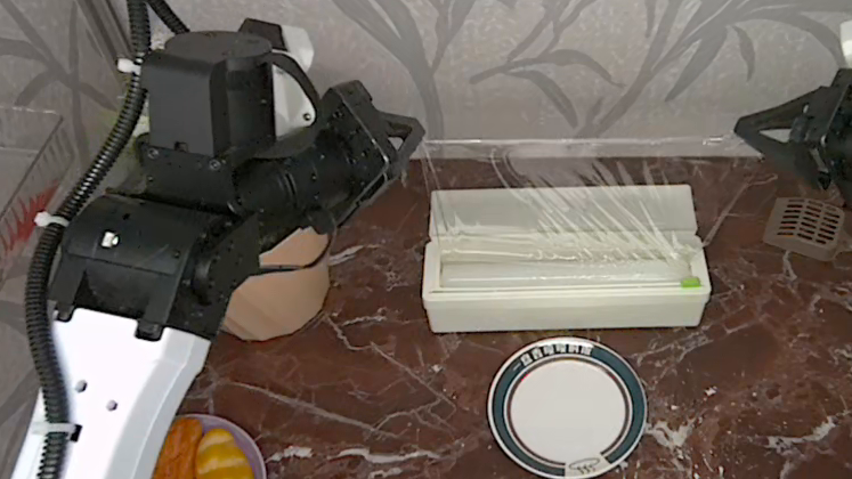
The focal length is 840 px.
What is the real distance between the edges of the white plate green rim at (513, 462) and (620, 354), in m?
0.179
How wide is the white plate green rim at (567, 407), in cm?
17.9
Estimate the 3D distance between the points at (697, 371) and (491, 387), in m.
0.250
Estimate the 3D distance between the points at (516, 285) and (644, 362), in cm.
18.5
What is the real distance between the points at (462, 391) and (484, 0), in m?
0.494
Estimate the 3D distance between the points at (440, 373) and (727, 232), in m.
0.435
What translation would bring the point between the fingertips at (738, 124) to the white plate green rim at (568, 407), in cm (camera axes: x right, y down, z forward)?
-12.8, 28.9, 29.4
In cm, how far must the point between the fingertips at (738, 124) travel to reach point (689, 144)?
4.7
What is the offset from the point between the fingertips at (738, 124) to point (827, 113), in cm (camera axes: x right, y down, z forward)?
3.8, 0.5, -9.9
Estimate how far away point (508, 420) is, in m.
0.963
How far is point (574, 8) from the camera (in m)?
1.085
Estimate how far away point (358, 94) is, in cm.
56.3
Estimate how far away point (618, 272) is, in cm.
101.7
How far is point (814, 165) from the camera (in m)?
0.604
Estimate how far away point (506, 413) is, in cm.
96.7
